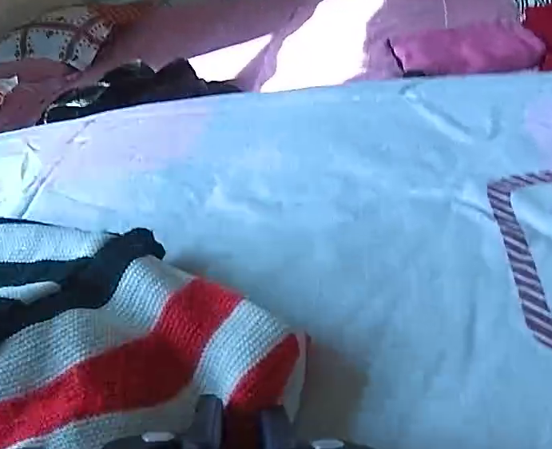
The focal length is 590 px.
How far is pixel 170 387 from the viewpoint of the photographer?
0.149 meters

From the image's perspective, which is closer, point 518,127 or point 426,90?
point 518,127

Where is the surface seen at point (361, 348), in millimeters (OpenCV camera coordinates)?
(28, 41, 193)

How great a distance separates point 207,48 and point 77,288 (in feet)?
4.706

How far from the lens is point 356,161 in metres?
0.287

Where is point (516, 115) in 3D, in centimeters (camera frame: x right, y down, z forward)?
(12.8, -6.0, 29.7)

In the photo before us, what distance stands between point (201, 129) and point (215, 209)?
0.087 meters

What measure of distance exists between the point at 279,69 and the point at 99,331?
3.319 ft

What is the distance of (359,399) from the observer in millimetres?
177

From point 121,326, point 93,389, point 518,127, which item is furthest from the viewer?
point 518,127

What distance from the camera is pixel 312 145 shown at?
31.0 centimetres

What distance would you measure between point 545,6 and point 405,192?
1.073 meters

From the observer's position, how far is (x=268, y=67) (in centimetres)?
117.3

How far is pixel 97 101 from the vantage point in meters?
0.917

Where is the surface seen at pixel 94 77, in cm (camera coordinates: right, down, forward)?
(-48.4, -40.5, 153.1)

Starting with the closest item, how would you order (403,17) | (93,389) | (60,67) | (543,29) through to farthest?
(93,389)
(543,29)
(403,17)
(60,67)

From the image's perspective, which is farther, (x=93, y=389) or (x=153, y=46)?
(x=153, y=46)

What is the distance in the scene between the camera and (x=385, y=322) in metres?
0.201

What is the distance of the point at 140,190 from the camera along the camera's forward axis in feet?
1.013

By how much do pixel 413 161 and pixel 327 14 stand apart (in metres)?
1.222

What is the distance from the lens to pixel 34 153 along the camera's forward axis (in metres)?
0.385

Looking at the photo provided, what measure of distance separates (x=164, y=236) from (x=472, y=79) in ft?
0.679

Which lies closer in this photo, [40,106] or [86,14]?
[40,106]
